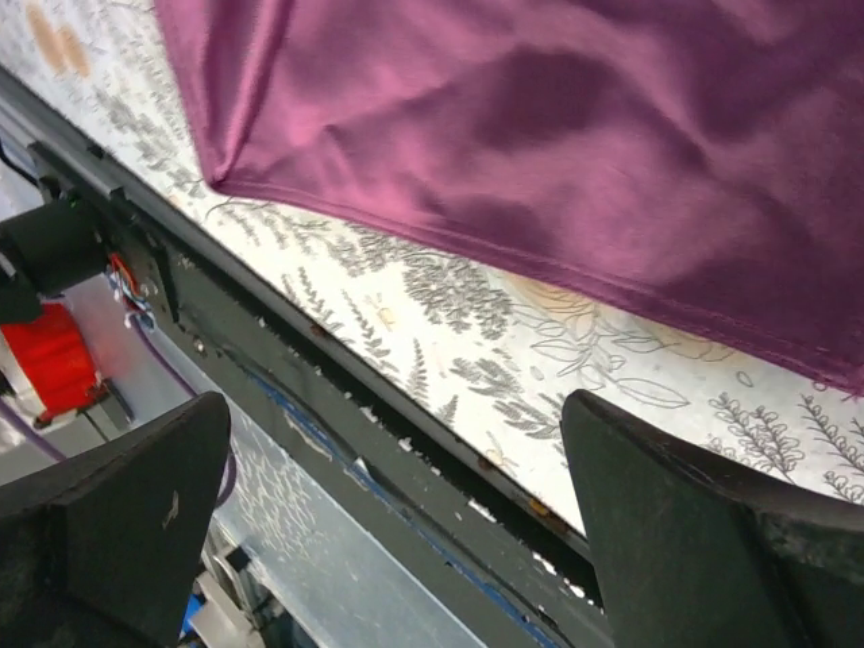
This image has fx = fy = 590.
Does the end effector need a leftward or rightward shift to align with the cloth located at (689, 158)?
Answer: right
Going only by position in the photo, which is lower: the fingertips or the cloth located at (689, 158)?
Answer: the fingertips
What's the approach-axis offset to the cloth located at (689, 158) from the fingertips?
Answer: around 2.7 cm
